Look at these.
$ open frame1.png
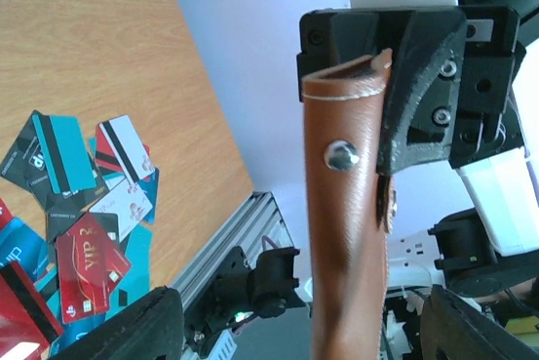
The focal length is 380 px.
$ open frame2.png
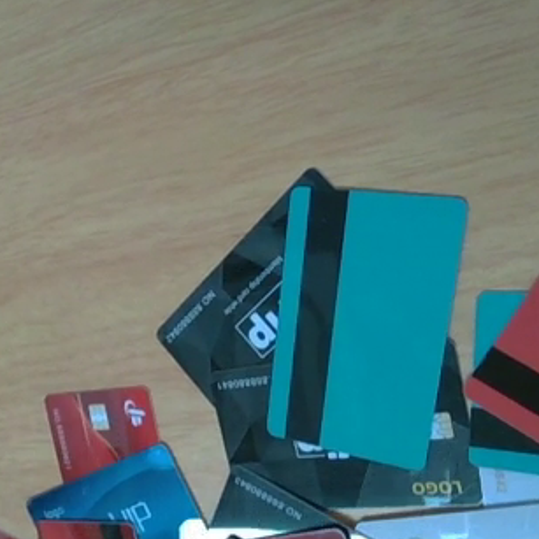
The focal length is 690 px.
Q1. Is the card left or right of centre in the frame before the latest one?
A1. left

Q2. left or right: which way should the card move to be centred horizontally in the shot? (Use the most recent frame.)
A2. left

